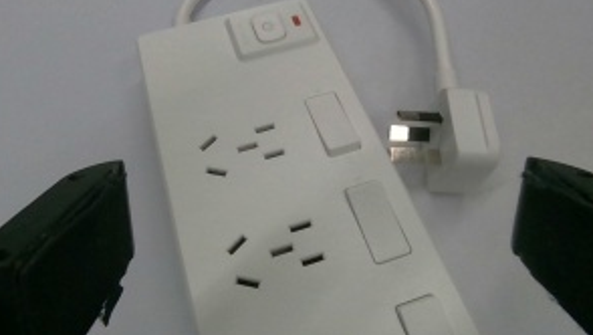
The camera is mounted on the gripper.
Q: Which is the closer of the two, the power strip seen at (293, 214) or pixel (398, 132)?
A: the power strip seen at (293, 214)
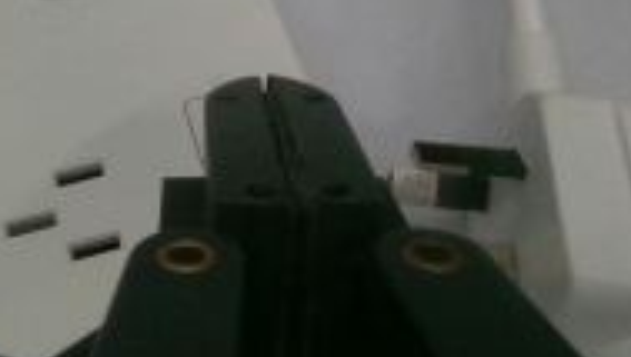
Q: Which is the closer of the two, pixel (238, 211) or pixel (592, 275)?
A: pixel (238, 211)
